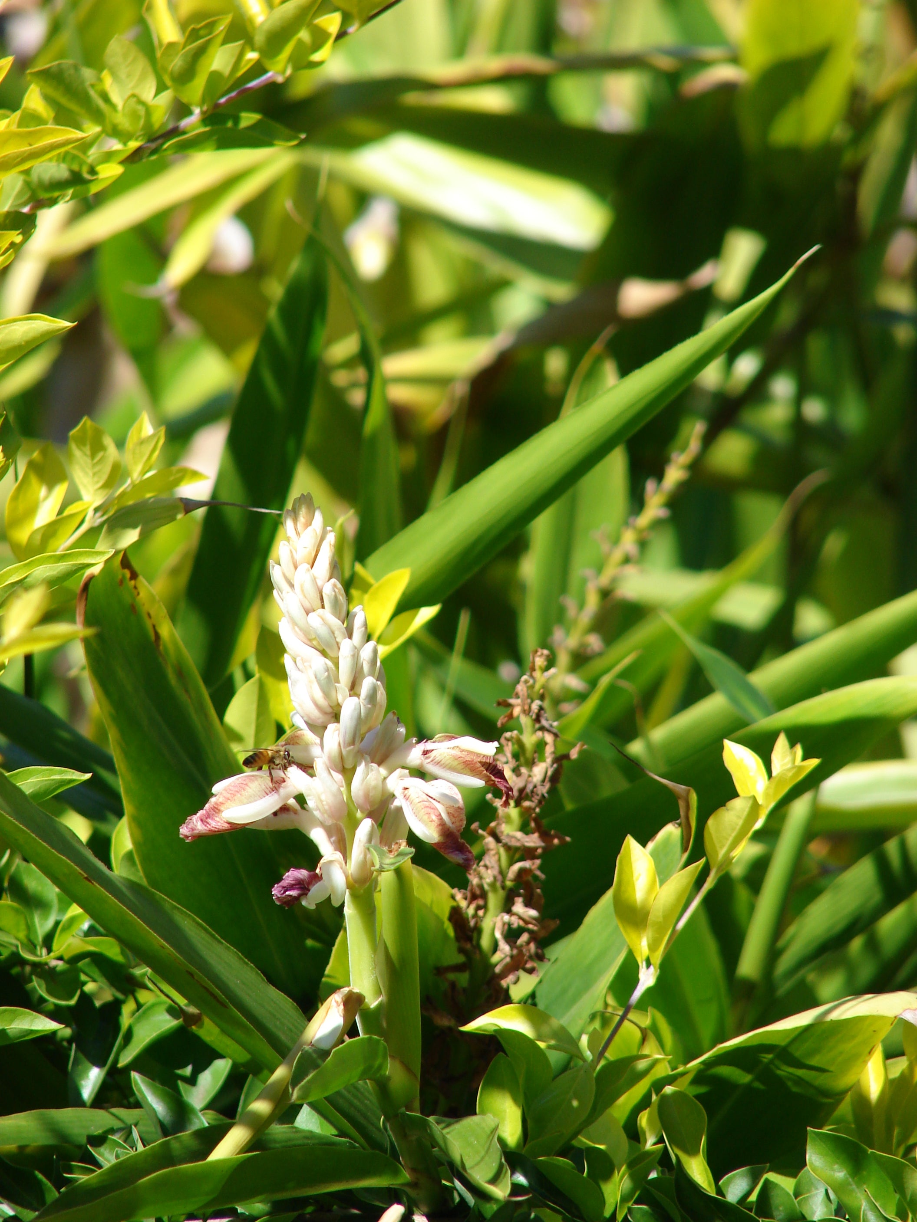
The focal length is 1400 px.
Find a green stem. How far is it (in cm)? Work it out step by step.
Location: (772, 906)
Edge pixels: (740, 1018), (808, 793)
Apparent size = √((808 − 740)² + (1018 − 793)²) = 235 px
True size ≈ 7.2 cm
Depth = focal length × true size ÷ apparent size = 1400 × 7.2 ÷ 235 = 42.9 cm
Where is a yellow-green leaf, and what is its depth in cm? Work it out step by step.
Location: (634, 895)
Edge pixels: (631, 836), (638, 962)
Apparent size = √((638 − 631)² + (962 − 836)²) = 126 px
True size ≈ 3.0 cm
Depth = focal length × true size ÷ apparent size = 1400 × 3.0 ÷ 126 = 33.3 cm
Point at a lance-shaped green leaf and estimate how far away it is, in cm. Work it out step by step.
Location: (544, 468)
Edge pixels: (375, 574), (790, 274)
Apparent size = √((790 − 375)² + (574 − 274)²) = 512 px
True size ≈ 15.2 cm
Depth = focal length × true size ÷ apparent size = 1400 × 15.2 ÷ 512 = 41.6 cm
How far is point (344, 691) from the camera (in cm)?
31.5
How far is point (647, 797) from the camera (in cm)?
40.6
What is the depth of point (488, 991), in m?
0.364
